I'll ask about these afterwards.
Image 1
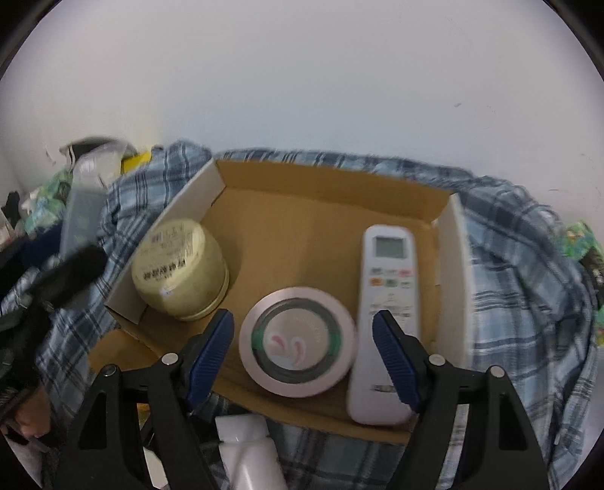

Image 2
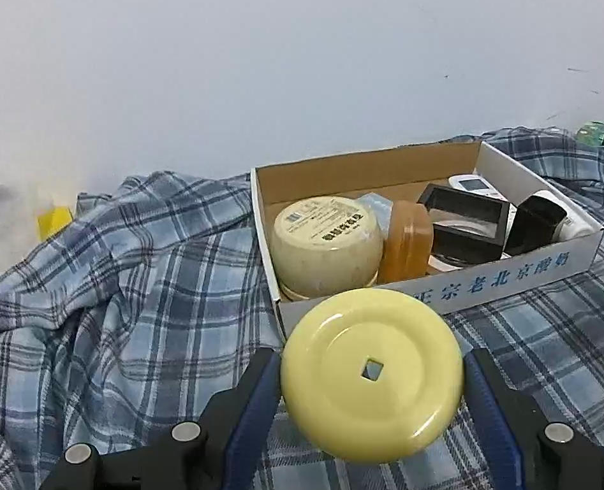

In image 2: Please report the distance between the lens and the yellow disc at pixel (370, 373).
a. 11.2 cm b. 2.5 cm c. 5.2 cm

a

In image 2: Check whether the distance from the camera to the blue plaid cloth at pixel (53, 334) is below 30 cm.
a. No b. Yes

b

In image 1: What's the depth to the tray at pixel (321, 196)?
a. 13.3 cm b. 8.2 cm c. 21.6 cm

c

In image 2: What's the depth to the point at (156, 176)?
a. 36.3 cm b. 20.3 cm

a

